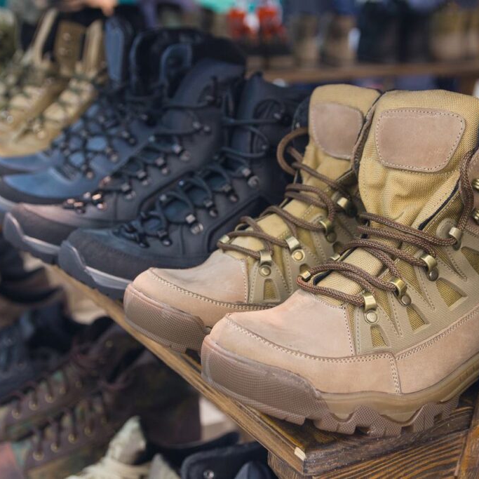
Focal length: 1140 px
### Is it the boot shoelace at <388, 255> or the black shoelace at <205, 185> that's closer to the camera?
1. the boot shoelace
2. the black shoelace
1

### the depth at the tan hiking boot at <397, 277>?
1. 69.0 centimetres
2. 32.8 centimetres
1

